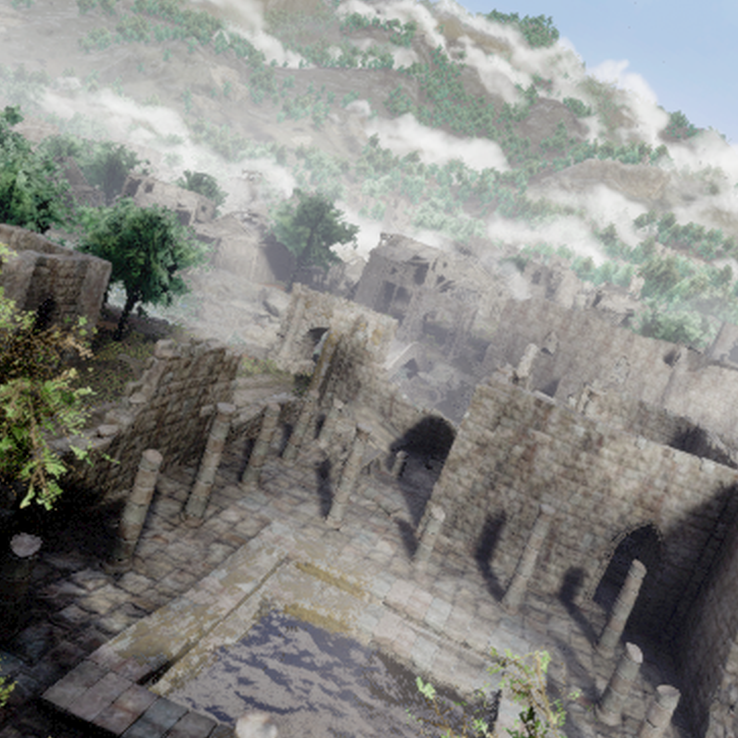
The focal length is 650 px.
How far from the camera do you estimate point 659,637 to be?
23.4m

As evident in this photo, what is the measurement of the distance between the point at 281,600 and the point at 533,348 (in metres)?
23.0

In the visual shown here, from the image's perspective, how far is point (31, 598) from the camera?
16856 millimetres

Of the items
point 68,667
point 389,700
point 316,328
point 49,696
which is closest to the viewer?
point 49,696

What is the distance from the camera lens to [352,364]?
36588 millimetres

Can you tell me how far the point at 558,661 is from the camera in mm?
20341

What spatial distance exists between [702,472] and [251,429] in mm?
18963

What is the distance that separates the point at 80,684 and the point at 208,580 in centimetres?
480

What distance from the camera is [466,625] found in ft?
66.5

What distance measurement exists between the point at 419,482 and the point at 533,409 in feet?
28.9

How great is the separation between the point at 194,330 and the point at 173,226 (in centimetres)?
1518

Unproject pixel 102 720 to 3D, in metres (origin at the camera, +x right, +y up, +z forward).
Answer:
(-5.01, -6.78, 13.71)

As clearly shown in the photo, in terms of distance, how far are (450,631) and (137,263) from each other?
31635mm

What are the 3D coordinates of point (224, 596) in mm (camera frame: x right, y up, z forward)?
(-3742, -6122, 18505)

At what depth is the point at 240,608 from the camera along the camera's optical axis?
62.1 feet

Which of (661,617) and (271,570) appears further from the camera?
(661,617)

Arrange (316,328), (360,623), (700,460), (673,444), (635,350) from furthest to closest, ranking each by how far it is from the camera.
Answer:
(635,350), (316,328), (673,444), (700,460), (360,623)

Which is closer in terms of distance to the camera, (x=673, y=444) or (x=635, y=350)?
(x=673, y=444)

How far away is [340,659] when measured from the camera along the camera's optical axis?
59.3ft

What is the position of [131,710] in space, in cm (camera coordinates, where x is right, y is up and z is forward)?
(-462, -681, 1408)

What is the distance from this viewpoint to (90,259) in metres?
35.1

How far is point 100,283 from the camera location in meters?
35.8

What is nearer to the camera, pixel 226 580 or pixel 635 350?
pixel 226 580
